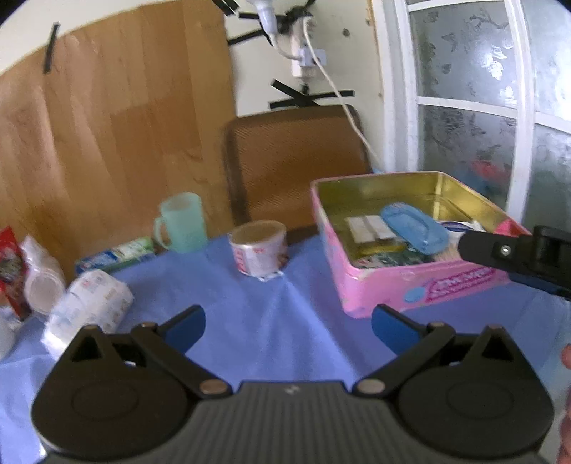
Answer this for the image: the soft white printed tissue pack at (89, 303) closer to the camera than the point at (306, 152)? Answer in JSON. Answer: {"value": true}
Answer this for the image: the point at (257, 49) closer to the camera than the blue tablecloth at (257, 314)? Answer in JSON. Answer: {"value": false}
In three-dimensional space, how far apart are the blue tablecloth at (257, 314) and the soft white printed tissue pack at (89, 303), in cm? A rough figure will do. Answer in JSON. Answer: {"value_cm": 23}
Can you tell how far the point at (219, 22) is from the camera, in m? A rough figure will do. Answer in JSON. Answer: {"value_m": 0.39}
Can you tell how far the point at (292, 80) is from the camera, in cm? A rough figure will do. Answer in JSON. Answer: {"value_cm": 52}
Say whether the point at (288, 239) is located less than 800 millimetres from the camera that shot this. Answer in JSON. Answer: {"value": true}
